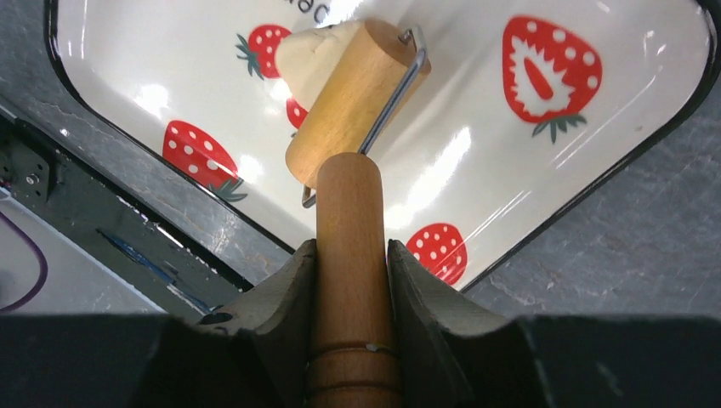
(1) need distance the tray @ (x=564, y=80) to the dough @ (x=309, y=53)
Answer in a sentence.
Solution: The distance separating the tray @ (x=564, y=80) and the dough @ (x=309, y=53) is roughly 13.9 centimeters.
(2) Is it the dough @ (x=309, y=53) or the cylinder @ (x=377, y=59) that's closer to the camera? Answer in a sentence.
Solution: From the camera's viewpoint, the closer of the dough @ (x=309, y=53) and the cylinder @ (x=377, y=59) is the cylinder.
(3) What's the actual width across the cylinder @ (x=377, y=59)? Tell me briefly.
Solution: The estimated width of the cylinder @ (x=377, y=59) is 3.1 centimeters.
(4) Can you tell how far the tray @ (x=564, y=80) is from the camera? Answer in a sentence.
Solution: The tray @ (x=564, y=80) has a depth from the camera of 19.1 centimeters.
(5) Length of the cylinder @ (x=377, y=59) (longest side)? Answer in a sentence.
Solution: Judging from the image, the cylinder @ (x=377, y=59) is about 9.7 centimeters long.
